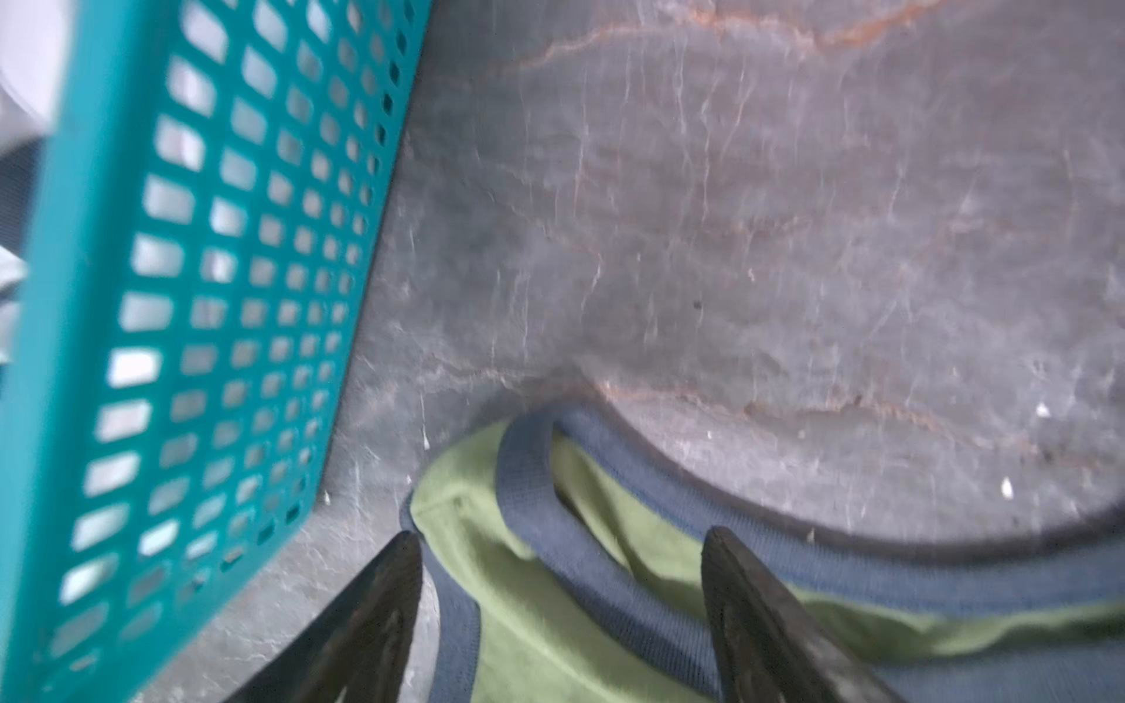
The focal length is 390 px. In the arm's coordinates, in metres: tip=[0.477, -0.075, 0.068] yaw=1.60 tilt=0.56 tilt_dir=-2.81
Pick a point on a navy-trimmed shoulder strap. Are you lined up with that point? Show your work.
Navy-trimmed shoulder strap: at (534, 487)
Going straight down, the gripper lands at: (586, 497)
Error right in the image ≈ -0.016 m
Error up in the image ≈ 0.007 m
Image right, in the arm's axes = (cos(yaw), sin(yaw)) = (cos(1.60), sin(1.60)) = (-0.029, 1.000)
Image up, in the arm's axes = (-sin(yaw), cos(yaw)) = (-1.000, -0.029)
Move = error right × image right + error up × image up = -0.016 × (-0.029, 1.000) + 0.007 × (-1.000, -0.029) = (-0.007, -0.016) m
New position = tip + move = (0.477, -0.075) + (-0.007, -0.016) = (0.470, -0.091) m
Distance to move = √((-0.007)² + (-0.016)²) = 0.017 m
Lined up (within 0.02 m)? 0.017 < 0.02, so yes
